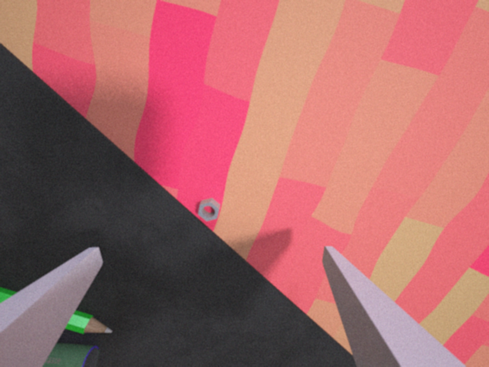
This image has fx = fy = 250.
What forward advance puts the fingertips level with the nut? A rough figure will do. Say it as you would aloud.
Two centimetres

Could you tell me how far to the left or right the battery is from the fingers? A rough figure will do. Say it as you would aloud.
Nine centimetres left

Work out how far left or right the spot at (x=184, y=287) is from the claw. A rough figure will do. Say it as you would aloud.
Two centimetres left

